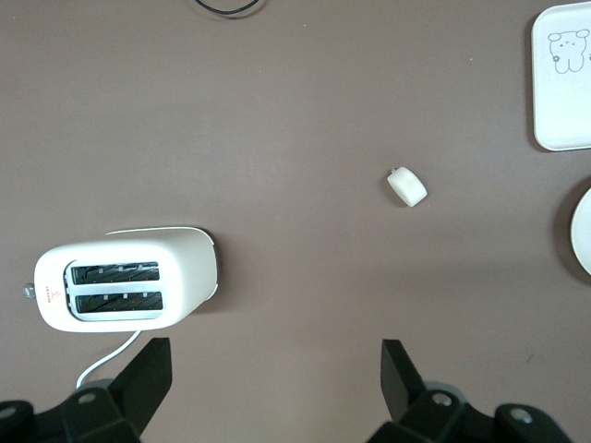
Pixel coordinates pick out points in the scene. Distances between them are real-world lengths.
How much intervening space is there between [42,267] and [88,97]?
12.55 inches

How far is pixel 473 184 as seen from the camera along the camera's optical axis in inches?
23.36

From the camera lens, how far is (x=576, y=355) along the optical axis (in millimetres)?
605

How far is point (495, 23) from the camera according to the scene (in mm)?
567

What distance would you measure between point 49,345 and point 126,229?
0.280 metres

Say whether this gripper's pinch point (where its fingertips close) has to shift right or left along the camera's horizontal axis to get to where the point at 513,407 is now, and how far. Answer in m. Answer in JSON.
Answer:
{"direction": "right", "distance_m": 0.071}

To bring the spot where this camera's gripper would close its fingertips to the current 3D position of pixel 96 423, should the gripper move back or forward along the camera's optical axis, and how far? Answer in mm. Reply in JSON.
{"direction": "back", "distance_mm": 73}

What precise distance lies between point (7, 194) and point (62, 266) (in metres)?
0.296

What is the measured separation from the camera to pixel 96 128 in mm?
635

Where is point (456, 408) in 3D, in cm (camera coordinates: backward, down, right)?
(-10.0, 5.2, 4.5)

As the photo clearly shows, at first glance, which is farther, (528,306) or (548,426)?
(528,306)

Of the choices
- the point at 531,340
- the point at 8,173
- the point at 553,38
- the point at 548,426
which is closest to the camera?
the point at 548,426

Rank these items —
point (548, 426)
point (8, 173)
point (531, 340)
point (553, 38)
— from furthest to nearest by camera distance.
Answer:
point (8, 173)
point (531, 340)
point (553, 38)
point (548, 426)

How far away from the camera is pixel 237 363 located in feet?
2.149

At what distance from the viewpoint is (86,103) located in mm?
632

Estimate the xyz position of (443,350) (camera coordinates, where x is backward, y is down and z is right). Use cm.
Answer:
(-62.2, 21.8, 25.4)

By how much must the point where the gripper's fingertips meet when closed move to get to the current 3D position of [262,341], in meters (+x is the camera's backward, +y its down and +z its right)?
(-0.483, 0.147, -0.054)

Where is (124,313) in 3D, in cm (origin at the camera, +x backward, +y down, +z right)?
(-50.2, 12.4, -24.6)

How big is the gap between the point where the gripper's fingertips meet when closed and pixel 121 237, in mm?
468

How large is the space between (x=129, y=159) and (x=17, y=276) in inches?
12.59

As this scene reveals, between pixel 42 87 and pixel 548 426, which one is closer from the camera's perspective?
pixel 548 426

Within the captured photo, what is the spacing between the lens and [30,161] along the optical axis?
651 mm

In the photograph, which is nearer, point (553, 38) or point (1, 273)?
point (553, 38)

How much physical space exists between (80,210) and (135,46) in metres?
0.309

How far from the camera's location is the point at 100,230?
65.2 centimetres

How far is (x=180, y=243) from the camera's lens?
20.66 inches

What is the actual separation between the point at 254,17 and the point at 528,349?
73.3 centimetres
